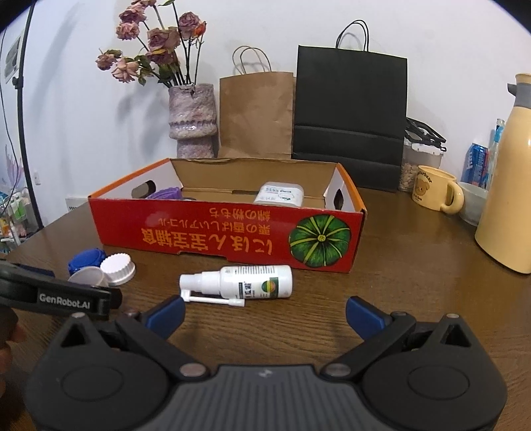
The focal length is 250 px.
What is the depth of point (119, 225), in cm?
27.2
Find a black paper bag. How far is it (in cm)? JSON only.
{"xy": [351, 110], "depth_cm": 47.8}
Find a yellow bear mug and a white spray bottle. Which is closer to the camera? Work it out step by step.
Yellow bear mug: pixel (435, 191), depth ≈ 42.7 cm
White spray bottle: pixel (242, 281), depth ≈ 20.7 cm
Depths: 20.7 < 42.7
Closer: white spray bottle
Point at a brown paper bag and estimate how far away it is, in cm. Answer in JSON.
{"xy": [255, 116], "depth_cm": 58.1}
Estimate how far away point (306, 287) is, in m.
0.24
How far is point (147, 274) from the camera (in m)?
0.25
